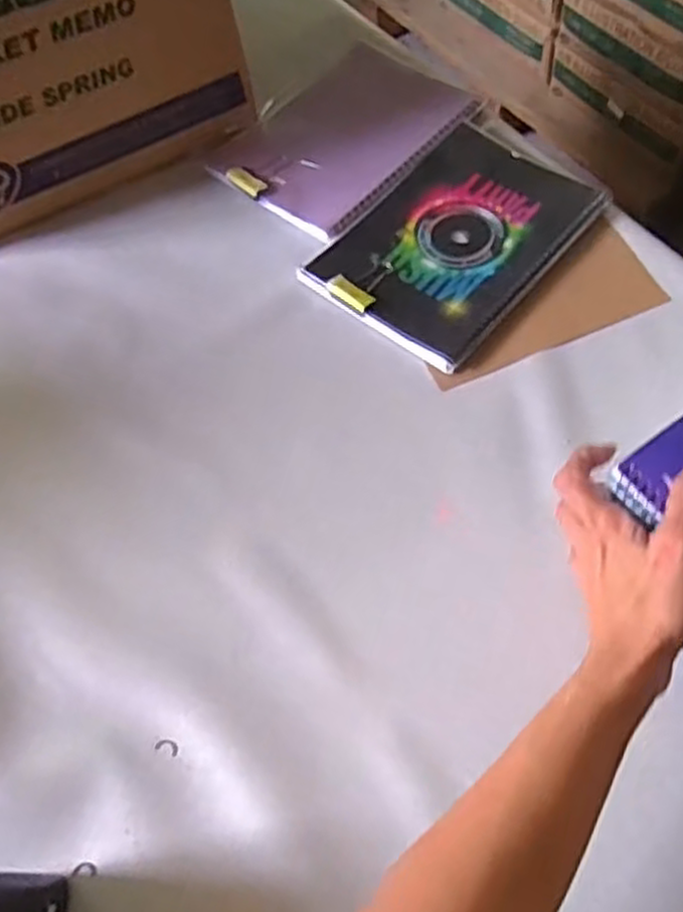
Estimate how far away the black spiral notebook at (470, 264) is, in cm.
61.5
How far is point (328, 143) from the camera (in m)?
0.674
